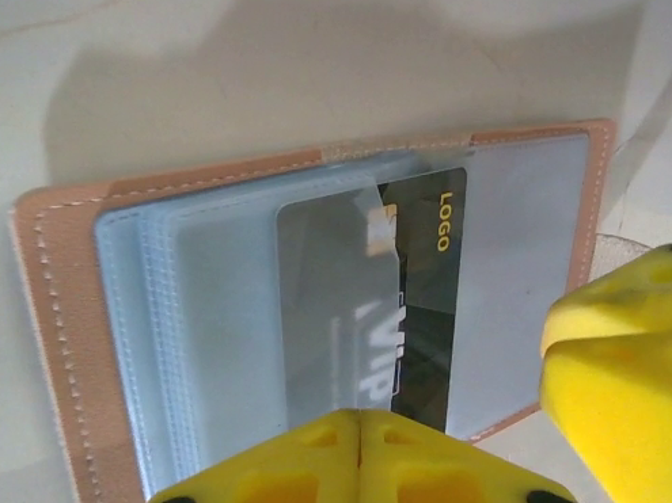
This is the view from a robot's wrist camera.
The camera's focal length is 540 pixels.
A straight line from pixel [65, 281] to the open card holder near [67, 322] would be 8 mm long.
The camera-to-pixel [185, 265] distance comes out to 95 mm.
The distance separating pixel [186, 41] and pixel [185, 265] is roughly 40 mm.
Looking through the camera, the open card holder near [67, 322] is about 93 mm away.
